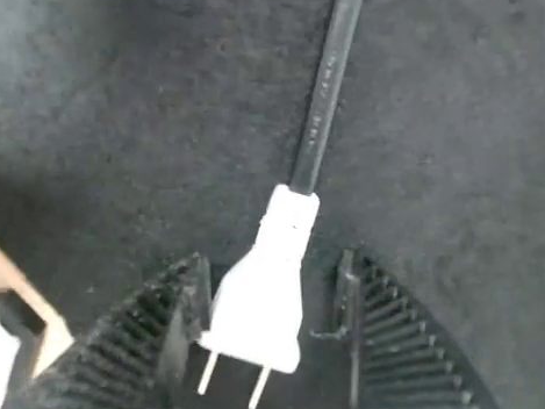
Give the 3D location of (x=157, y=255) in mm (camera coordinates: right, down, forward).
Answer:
(-27, 12, 125)

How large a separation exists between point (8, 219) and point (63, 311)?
0.027 meters

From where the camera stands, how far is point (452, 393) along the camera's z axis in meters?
0.089

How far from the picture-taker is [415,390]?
0.090 metres

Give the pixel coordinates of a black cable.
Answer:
[335,58]

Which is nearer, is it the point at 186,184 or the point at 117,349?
the point at 117,349

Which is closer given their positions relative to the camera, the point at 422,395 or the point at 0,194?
the point at 422,395

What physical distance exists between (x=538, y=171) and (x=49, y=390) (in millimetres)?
106

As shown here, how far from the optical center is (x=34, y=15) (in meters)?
0.107

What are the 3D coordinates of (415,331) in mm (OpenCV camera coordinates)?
(26, 24, 100)

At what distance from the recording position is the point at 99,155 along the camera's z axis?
116mm

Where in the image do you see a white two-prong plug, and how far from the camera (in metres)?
(255, 305), 0.120 metres

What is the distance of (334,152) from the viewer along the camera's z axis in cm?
11.6

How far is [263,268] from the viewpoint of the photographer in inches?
4.77

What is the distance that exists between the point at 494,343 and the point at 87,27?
11.8 centimetres

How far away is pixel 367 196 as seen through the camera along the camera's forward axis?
11.9 centimetres

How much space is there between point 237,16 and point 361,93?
3.0cm

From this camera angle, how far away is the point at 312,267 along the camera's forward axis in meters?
0.125
